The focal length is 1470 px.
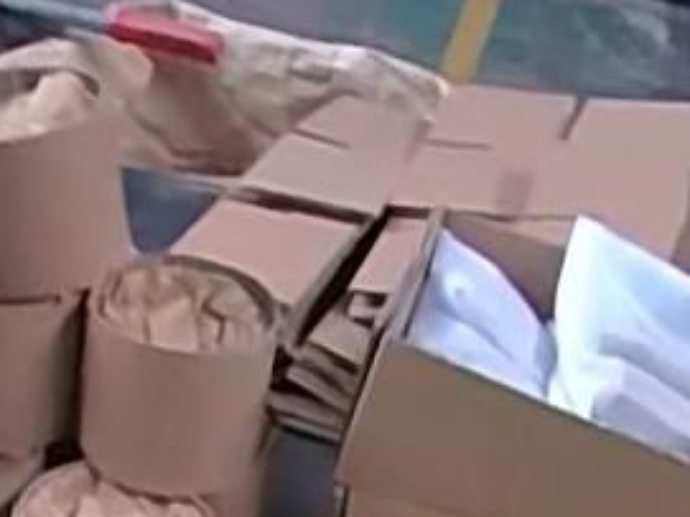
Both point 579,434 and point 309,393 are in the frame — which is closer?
point 579,434

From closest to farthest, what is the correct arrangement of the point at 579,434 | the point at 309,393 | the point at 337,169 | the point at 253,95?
the point at 579,434 → the point at 309,393 → the point at 337,169 → the point at 253,95

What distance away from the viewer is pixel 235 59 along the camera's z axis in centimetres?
158.4

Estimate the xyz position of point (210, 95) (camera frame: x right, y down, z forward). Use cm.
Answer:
(-15.0, -18.1, 162.8)

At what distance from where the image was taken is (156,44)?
156.9 cm

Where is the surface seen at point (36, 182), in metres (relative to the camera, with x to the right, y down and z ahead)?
(-0.158, -0.039, 0.746)

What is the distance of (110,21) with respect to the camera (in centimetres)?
156.7

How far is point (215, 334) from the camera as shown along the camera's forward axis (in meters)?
0.700

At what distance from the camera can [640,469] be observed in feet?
2.069

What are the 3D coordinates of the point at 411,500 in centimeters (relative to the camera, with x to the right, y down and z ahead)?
(3.0, 11.1, 67.4)

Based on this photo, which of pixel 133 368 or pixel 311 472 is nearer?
pixel 133 368

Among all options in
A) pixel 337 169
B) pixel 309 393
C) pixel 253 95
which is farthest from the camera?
pixel 253 95

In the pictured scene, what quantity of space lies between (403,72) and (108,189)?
83.1cm

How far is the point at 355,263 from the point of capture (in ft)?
3.193

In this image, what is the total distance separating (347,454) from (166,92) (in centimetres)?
104.0

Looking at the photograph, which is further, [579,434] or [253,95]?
[253,95]

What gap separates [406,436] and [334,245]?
0.310 metres

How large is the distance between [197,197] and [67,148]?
394 millimetres

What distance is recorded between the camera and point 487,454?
2.137 ft

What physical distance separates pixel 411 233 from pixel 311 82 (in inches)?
24.67

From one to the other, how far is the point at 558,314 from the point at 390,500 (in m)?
0.140

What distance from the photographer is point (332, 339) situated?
88.3cm

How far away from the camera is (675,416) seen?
28.46 inches
